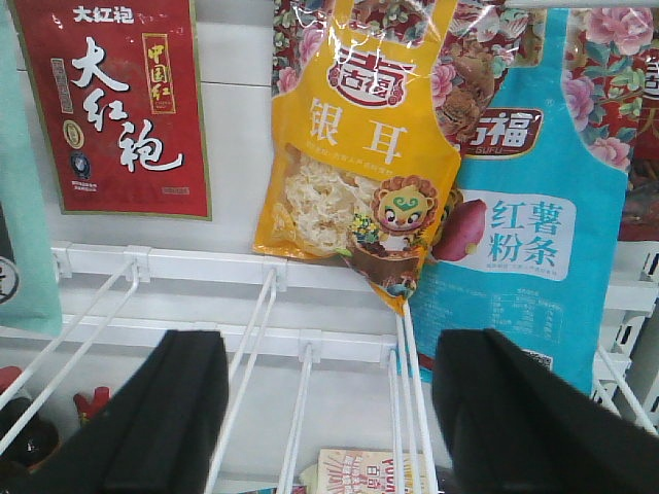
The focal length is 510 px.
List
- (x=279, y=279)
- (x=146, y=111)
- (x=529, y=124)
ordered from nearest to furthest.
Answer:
(x=529, y=124) < (x=146, y=111) < (x=279, y=279)

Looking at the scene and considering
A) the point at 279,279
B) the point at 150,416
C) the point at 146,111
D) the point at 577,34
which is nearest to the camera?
the point at 150,416

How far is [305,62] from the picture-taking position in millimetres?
427

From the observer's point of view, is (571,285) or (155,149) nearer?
(571,285)

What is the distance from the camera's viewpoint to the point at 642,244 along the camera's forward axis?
54.3cm

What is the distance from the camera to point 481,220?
428mm

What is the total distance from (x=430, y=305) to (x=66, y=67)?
1.263 ft

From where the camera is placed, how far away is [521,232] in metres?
0.419

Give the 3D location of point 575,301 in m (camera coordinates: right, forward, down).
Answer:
(0.201, 0.420, 0.053)

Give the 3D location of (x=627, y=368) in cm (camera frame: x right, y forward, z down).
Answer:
(33.9, 58.5, 15.1)

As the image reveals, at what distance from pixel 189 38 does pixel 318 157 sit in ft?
0.471

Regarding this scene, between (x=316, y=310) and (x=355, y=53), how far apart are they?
302 mm

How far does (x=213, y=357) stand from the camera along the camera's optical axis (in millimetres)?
105

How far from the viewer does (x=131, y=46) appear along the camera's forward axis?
0.422m

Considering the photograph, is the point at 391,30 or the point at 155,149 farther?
the point at 155,149

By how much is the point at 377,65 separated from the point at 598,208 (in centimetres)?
20.0

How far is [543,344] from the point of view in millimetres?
444

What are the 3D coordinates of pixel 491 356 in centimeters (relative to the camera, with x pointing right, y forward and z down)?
(3.3, 10.4, 2.4)

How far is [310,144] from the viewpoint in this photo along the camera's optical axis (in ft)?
1.459

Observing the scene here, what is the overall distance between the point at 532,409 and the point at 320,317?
1.700 feet

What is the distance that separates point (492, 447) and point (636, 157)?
0.430m

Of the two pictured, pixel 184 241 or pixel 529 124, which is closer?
pixel 529 124

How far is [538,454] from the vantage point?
0.080m
